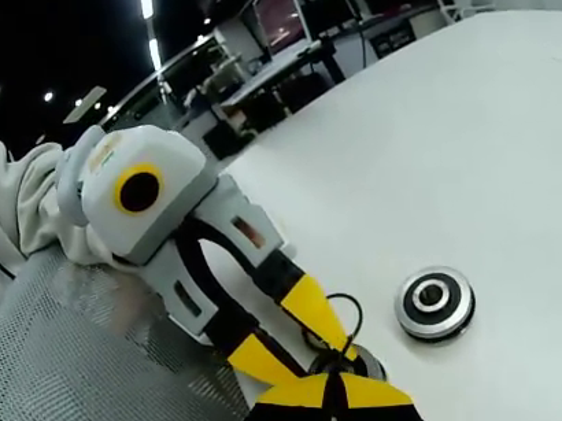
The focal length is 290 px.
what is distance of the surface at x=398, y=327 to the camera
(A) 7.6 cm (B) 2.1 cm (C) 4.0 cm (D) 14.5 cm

(D)

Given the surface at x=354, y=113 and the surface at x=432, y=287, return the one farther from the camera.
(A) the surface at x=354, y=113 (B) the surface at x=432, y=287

(A)

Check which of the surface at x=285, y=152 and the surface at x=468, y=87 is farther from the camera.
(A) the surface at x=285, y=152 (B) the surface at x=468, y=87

(A)

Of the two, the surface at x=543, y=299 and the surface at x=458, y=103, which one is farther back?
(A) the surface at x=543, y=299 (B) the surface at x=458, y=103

(B)

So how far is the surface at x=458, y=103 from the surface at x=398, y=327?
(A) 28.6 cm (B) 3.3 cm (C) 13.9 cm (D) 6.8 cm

(A)

